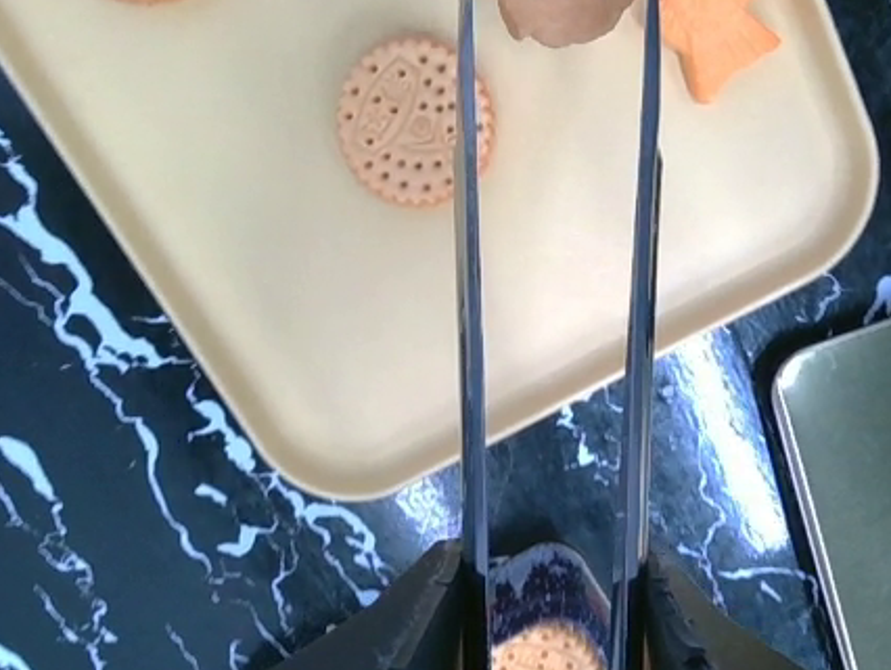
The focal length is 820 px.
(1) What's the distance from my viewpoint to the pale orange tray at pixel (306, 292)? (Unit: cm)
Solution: 26.7 cm
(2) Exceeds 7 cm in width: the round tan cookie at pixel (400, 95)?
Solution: No
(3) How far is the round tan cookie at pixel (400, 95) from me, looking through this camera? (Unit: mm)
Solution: 241 mm
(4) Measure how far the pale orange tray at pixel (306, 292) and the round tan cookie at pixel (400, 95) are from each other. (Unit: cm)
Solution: 7.0 cm
